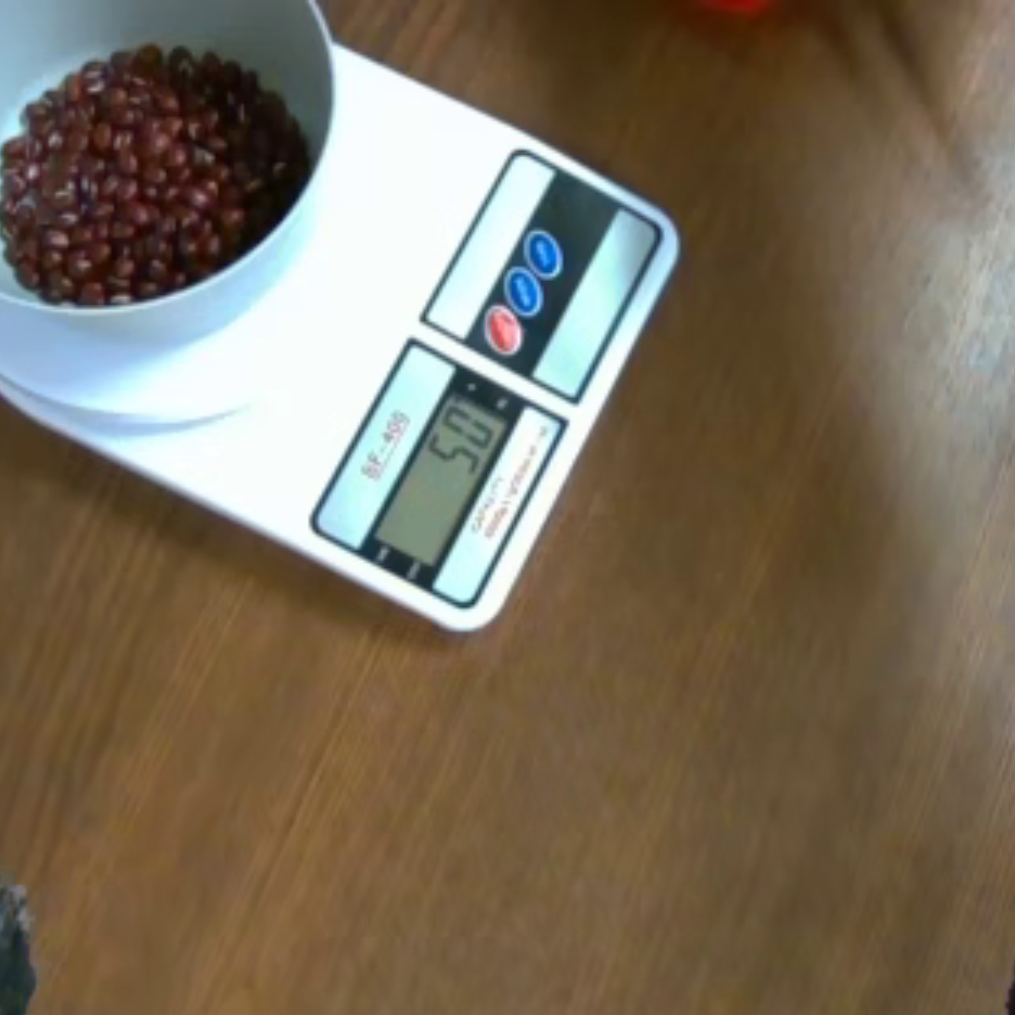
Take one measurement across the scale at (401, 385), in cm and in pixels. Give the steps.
Actual size ≈ 15.3 cm
Edges: (179, 493), (390, 71)
Apparent size = √((390 − 179)² + (493 − 71)²) = 472 px
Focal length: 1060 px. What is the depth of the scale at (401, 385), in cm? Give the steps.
Distance = focal length × actual size / apparent size = 1060 × 15.3 / 472 = 34.4 cm
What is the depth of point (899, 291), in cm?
36.1
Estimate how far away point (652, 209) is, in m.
0.34
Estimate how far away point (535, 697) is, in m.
0.33
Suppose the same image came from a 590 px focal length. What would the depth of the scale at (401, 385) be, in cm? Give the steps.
Distance = focal length × actual size / apparent size = 590 × 15.3 / 472 = 19.1 cm
